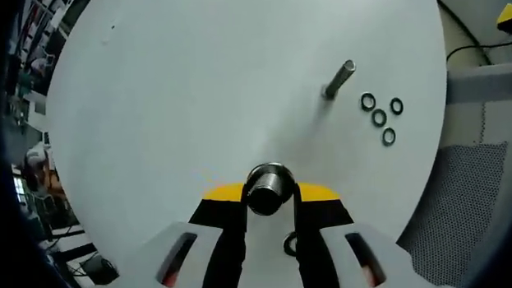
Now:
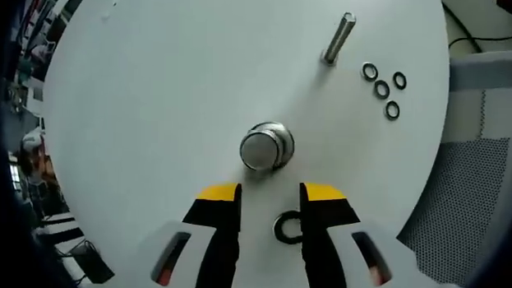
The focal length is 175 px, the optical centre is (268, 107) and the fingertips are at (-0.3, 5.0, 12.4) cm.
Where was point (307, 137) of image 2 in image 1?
[308, 166]
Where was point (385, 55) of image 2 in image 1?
[382, 79]
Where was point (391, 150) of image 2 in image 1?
[386, 172]
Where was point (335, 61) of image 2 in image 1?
[335, 96]
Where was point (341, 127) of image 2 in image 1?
[339, 156]
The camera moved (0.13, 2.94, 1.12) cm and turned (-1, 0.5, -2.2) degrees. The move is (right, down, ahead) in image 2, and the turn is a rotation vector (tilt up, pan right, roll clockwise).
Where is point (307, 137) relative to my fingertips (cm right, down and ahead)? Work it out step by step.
In image 1: (308, 166)
Lens distortion: too large to triangulate
Depth ≈ 14.0 cm
Right of the camera = (x - centre x) * depth / focal length = (307 - 268) * 14.0 / 175 = 3.1 cm
Down from the camera = (y - centre y) * depth / focal length = (137 - 107) * 14.0 / 175 = 2.4 cm
From the fingertips = (right, down, depth) - fingertips = (3.1, 2.4, 14.0) - (-0.3, 5.0, 12.4) = (3.4, -2.6, 1.6) cm
Between the fingers? no
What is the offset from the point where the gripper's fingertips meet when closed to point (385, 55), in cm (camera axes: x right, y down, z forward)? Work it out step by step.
In image 1: (382, 79)
Lens distortion: too large to triangulate
Depth ≈ 14.9 cm
Right of the camera ≈ 12.3 cm
Down from the camera ≈ -5.5 cm
From the fingertips = (right, down, depth) - fingertips = (12.3, -5.5, 14.9) - (-0.3, 5.0, 12.4) = (12.6, -10.5, 2.5) cm
Between the fingers? no
